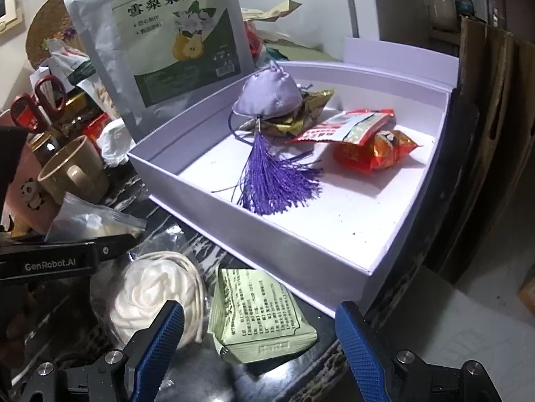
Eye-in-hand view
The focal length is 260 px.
- I'm trying to figure out the layout here. Is the red snack packet located at column 387, row 147 on the left or the right of the pale green packet located at column 256, row 321 in the photo? Return JSON.
- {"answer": "right"}
- in the picture, is the red snack packet located at column 387, row 147 down or up relative to the pale green packet located at column 256, row 321? Return JSON.
- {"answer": "up"}
- Is the pale green packet located at column 256, row 321 too wide to fit between gripper fingers opened all the way to 10 cm? Return JSON.
- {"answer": false}
